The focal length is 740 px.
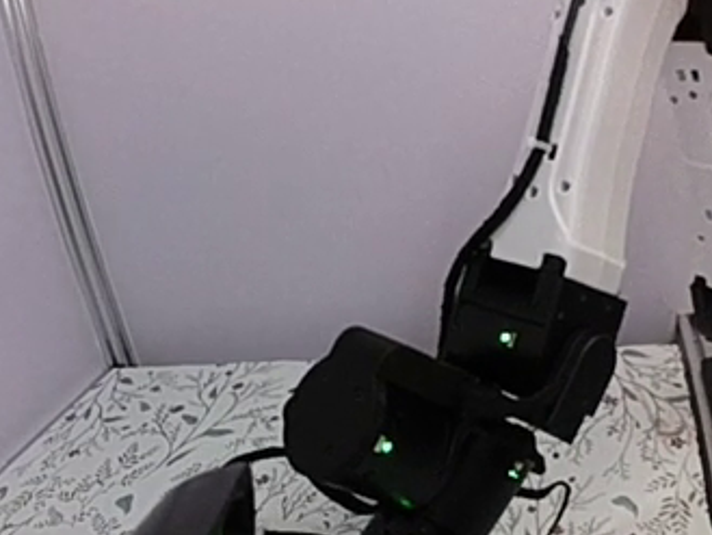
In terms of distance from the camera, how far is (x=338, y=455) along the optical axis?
289mm

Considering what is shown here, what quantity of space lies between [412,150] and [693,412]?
398 mm

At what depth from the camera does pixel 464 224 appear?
0.808m

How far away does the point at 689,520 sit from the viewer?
1.563 ft

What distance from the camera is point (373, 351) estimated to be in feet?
0.998

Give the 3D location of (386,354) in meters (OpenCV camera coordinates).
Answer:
(0.012, 0.035, 0.299)

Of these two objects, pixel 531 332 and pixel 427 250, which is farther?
pixel 427 250

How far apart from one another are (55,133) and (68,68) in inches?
3.46

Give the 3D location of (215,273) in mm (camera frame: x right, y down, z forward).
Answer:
(-178, 7, 924)

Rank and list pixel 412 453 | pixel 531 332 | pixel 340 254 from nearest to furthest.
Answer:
pixel 412 453, pixel 531 332, pixel 340 254

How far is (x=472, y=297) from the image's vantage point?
354 millimetres

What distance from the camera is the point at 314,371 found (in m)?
0.322

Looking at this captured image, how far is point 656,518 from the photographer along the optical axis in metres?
0.488

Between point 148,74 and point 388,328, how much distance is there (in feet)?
1.385

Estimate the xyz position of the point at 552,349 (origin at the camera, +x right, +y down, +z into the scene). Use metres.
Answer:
(0.090, 0.037, 0.327)

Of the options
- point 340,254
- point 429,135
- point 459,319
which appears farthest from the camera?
point 340,254

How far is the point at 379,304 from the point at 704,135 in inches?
19.96

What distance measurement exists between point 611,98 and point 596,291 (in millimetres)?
93

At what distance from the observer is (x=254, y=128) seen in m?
0.841

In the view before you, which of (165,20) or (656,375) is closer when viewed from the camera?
(656,375)

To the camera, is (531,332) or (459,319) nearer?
(531,332)

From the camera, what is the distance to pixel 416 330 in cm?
87.1

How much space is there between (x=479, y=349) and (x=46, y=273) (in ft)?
2.334
